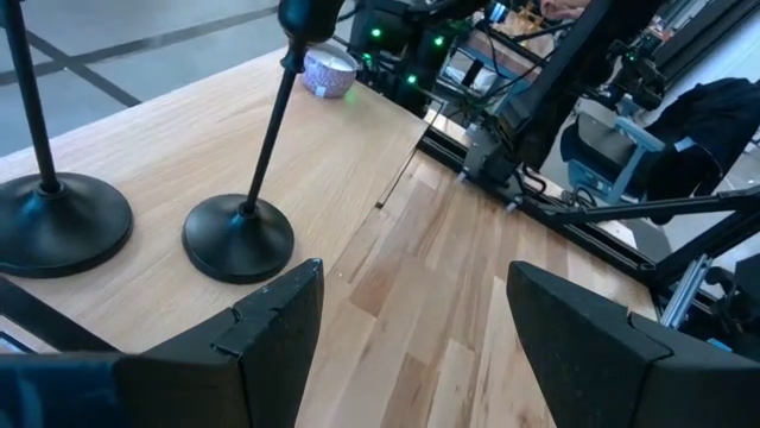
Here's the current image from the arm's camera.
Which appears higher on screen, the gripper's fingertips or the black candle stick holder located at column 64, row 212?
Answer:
The black candle stick holder located at column 64, row 212.
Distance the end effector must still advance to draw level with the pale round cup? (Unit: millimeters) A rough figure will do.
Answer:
330 millimeters.
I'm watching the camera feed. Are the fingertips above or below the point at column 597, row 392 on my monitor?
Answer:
Above.
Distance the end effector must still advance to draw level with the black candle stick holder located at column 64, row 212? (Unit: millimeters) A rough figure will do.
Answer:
86 millimeters.
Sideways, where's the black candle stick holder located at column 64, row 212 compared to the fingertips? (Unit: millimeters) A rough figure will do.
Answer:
Left by 172 millimeters.
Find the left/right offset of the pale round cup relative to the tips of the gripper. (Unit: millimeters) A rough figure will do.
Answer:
Left by 68 millimeters.
